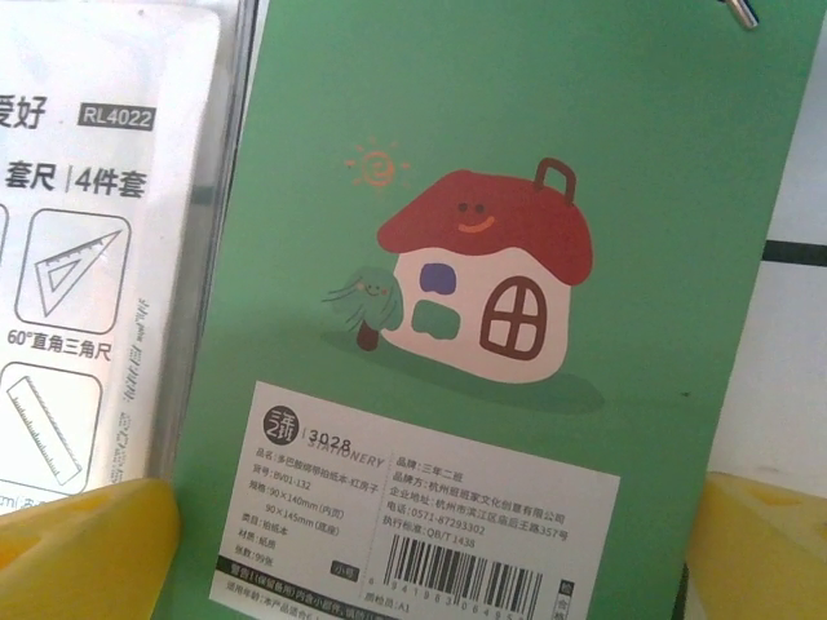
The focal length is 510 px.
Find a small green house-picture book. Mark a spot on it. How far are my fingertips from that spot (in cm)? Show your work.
Where the fingertips would meet: at (424, 503), depth ≈ 9.3 cm
Small green house-picture book: at (517, 168), depth ≈ 8.9 cm
Forward = object depth - fingertip depth = 8.9 - 9.3 = -0.4 cm
Right of the fingertips ≈ 1.6 cm
Down from the fingertips ≈ -6.0 cm
Distance = √(forward² + right² + down²) = √((-0.4)² + 1.6² + (-6.0)²) = 6.2 cm
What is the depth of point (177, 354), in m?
0.108
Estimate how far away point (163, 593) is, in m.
0.094
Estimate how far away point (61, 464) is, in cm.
11.1
